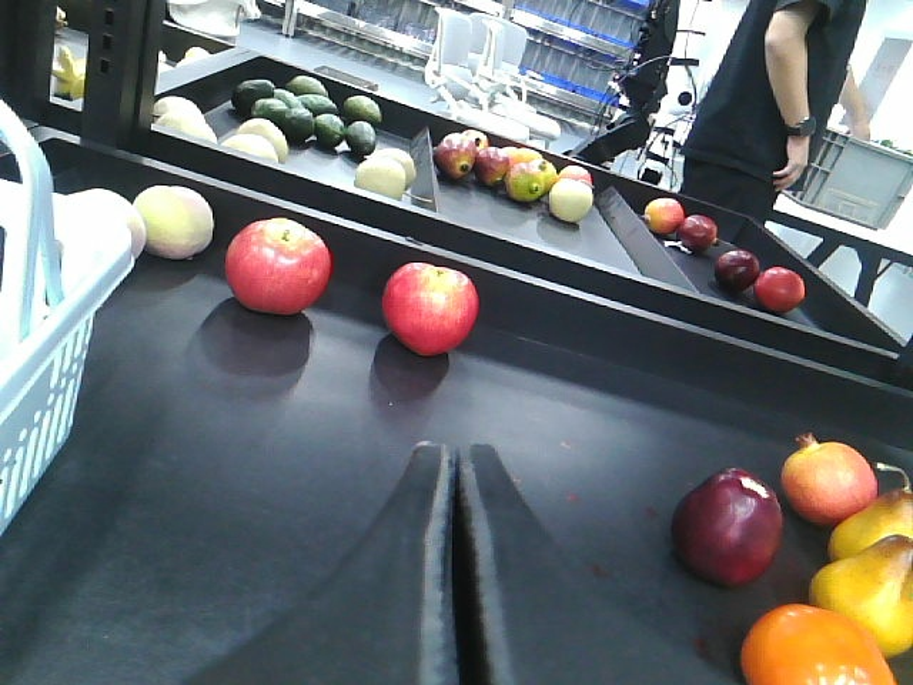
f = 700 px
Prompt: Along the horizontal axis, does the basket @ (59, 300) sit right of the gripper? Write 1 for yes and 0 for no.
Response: 0

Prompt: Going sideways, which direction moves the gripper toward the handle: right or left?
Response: Left

